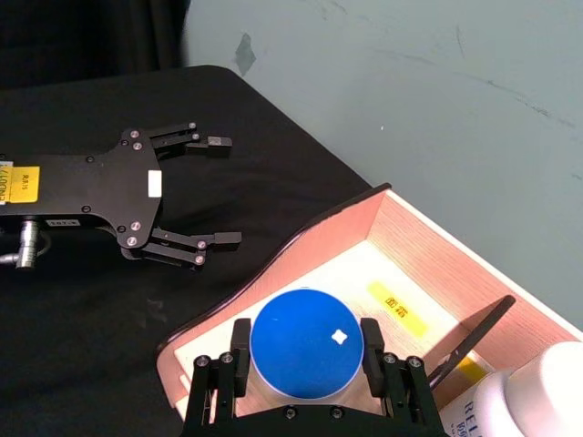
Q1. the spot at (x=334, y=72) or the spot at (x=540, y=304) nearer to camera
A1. the spot at (x=540, y=304)

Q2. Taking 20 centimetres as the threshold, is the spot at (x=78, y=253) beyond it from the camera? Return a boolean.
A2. true

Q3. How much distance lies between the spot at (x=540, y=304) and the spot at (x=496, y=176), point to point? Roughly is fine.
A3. 19 centimetres

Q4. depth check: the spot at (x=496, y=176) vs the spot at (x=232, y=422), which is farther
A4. the spot at (x=496, y=176)

